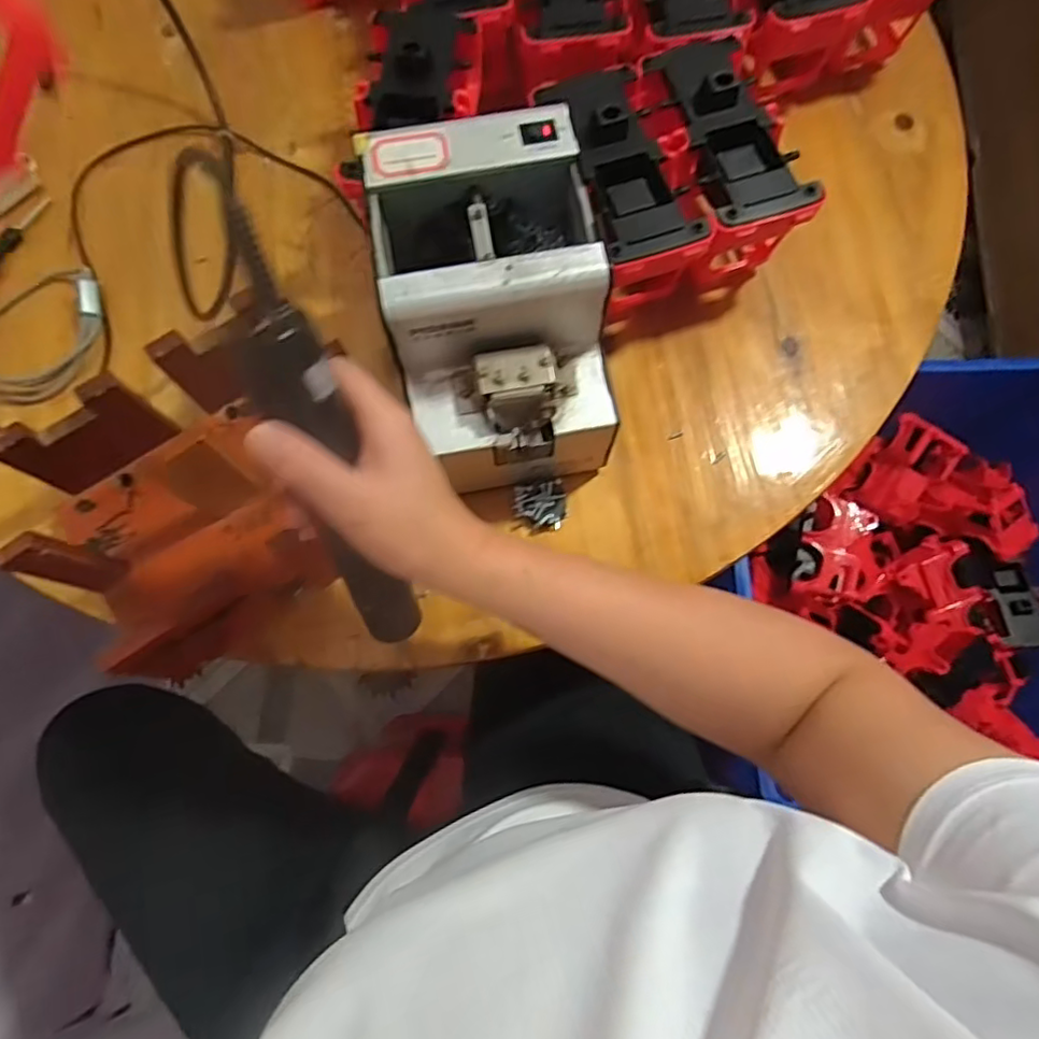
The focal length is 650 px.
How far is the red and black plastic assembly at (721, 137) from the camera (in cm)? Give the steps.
Edges: (693, 41), (768, 240)
True span: about 15.5 cm
Span in pixels = sqrt((768 - 693)^2 + (240 - 41)^2) = 213 px
Depth = focal length * true span / span in pixels = 650 * 15.5 / 213 = 47.3 cm
